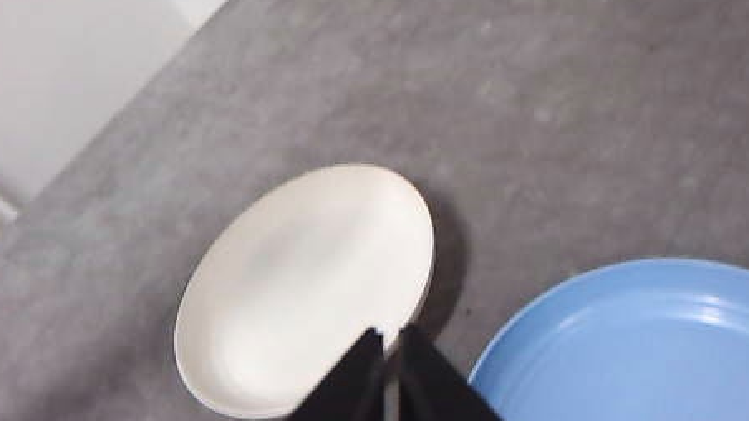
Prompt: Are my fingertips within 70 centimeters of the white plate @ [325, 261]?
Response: yes

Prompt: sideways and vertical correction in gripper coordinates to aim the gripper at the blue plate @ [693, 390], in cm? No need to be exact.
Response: 15 to the right; 16 down

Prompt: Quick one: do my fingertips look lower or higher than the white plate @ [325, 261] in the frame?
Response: lower

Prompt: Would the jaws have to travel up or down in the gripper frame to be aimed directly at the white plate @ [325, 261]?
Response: down

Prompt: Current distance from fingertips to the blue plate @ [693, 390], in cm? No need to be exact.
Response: 29

